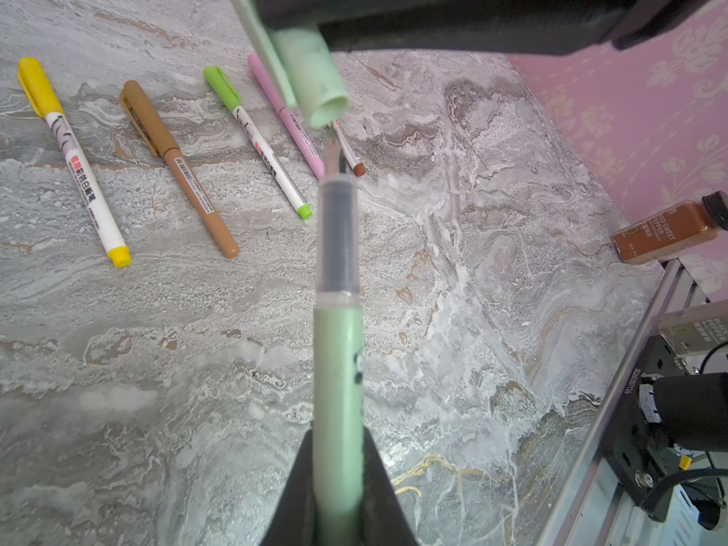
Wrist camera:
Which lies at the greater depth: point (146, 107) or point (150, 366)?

point (146, 107)

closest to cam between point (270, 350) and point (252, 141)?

point (270, 350)

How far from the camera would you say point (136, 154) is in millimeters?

195

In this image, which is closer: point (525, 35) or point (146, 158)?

point (525, 35)

